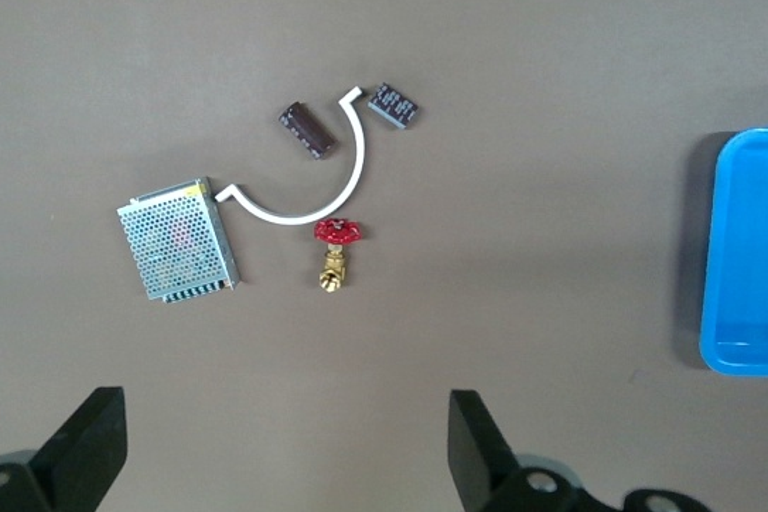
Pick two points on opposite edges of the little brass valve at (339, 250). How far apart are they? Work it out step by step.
Physical size ≈ 7.2 cm
Edge pixels: (336, 217), (343, 282)
Apparent size = sqrt((343 - 336)^2 + (282 - 217)^2) = 65 px
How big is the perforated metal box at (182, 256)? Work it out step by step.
Physical size ≈ 12.4 cm
Edge pixels: (161, 191), (195, 296)
Apparent size = sqrt((195 - 161)^2 + (296 - 191)^2) = 110 px
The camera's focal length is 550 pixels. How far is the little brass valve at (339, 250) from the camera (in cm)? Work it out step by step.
Distance from the camera = focal length * physical size / apparent size = 550 * 7.2 / 65 = 60.9 cm
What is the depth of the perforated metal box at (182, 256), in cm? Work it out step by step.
Distance from the camera = focal length * physical size / apparent size = 550 * 12.4 / 110 = 62.0 cm
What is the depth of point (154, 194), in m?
0.618
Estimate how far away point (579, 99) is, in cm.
58.0
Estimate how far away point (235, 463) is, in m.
0.684
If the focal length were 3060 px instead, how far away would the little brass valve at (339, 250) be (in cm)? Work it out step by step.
Distance from the camera = focal length * physical size / apparent size = 3060 * 7.2 / 65 = 339.0 cm
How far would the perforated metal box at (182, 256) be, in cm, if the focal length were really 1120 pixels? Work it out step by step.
Distance from the camera = focal length * physical size / apparent size = 1120 * 12.4 / 110 = 126.3 cm
